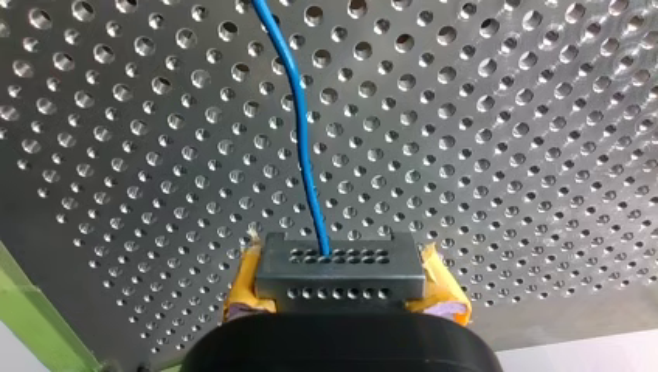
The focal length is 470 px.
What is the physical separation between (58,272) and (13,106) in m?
0.12

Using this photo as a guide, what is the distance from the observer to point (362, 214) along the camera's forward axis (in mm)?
292

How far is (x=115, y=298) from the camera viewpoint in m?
0.33

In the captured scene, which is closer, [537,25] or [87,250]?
[537,25]

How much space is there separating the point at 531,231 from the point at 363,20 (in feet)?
0.59

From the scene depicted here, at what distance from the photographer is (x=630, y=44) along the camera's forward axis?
0.23m

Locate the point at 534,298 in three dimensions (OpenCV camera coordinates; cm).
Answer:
(15.4, 7.5, 35.4)

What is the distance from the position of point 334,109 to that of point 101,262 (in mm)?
186

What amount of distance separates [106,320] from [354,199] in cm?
20.9

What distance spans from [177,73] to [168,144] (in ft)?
0.14

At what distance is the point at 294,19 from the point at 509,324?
0.29 m

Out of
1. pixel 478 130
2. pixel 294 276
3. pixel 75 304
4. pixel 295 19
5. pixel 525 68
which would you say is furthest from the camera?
pixel 75 304

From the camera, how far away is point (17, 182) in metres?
0.26

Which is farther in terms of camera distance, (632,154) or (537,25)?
(632,154)

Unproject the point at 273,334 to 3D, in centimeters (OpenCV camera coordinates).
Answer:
(-0.9, 2.2, 7.5)

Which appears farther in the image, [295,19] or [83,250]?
[83,250]

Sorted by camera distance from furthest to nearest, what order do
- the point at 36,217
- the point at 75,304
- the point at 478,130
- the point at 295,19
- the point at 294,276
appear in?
1. the point at 75,304
2. the point at 36,217
3. the point at 478,130
4. the point at 295,19
5. the point at 294,276

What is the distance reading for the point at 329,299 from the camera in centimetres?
10.9

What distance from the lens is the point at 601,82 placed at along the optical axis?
0.24m

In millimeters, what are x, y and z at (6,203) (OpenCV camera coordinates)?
(-188, 3, 272)

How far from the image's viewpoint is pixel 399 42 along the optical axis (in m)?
0.23

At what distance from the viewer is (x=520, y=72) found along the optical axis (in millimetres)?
237

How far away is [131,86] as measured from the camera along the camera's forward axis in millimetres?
231
